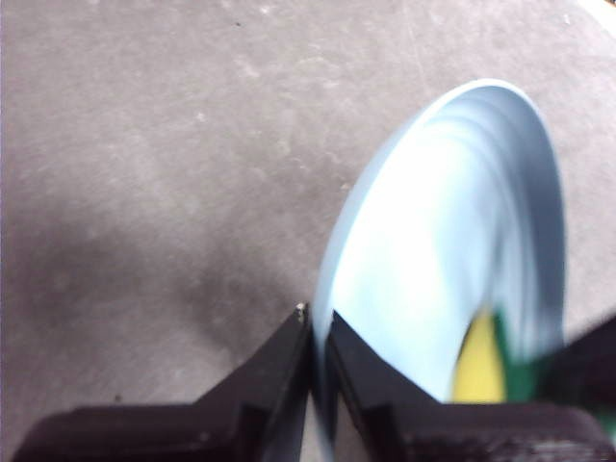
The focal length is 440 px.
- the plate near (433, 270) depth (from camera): 0.181 m
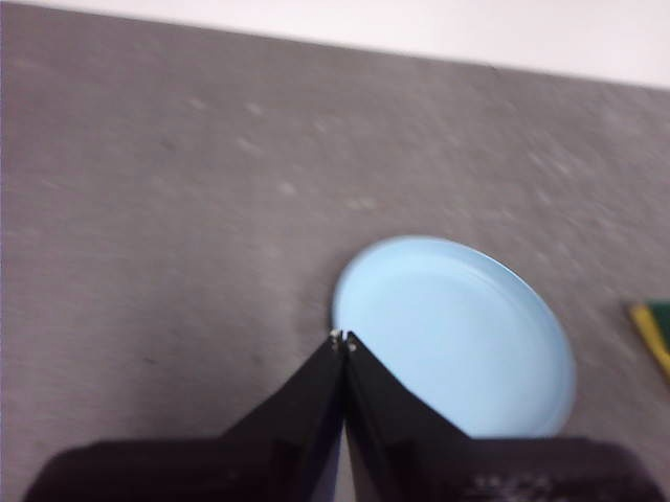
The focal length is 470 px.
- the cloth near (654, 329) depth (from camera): 0.448 m
